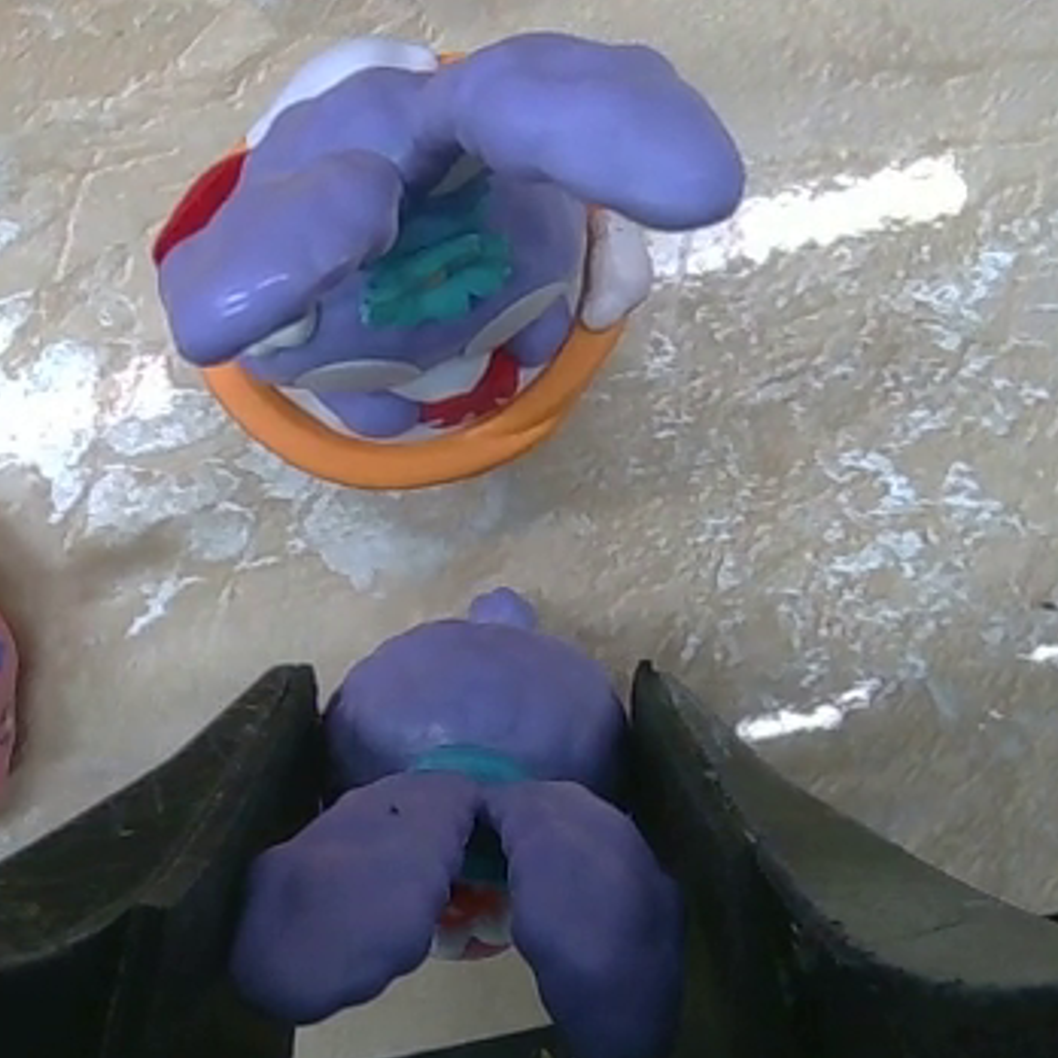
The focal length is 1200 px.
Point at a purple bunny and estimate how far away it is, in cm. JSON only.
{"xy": [469, 190], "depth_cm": 9.7}
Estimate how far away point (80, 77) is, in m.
0.180
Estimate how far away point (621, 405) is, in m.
0.176
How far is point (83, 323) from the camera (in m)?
0.182
